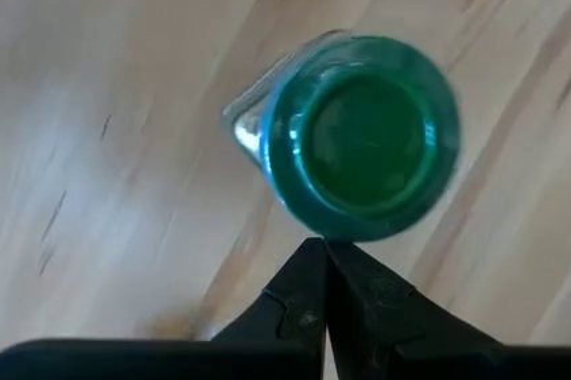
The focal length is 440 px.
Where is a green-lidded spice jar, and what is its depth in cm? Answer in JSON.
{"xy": [362, 152], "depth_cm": 9.1}
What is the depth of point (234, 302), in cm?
21.0
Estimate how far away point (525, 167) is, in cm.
22.4
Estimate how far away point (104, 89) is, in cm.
18.2
